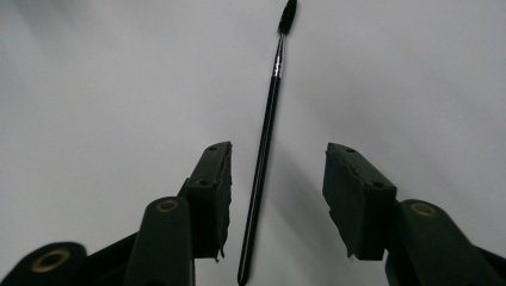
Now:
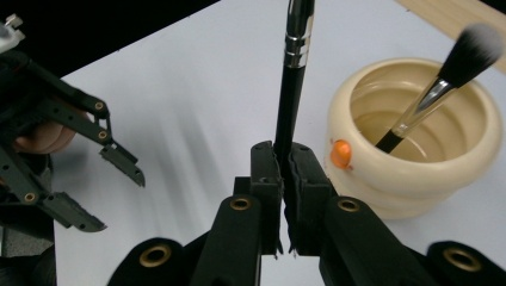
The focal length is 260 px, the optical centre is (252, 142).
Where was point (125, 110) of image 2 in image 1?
out of view
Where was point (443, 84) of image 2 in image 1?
out of view
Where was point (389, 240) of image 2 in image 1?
on the gripper
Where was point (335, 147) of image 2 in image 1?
out of view
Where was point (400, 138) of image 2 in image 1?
out of view
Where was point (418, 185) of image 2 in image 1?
out of view
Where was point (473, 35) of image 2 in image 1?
out of view
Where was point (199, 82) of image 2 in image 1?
out of view
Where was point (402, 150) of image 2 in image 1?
out of view
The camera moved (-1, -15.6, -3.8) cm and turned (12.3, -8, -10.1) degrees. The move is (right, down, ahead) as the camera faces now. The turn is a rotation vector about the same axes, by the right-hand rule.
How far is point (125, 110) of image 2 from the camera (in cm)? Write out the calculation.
In image 1: out of view, so can't triangulate
Depth ≈ 35.4 cm
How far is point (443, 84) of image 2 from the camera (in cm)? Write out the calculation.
In image 1: out of view, so can't triangulate
Depth ≈ 16.3 cm
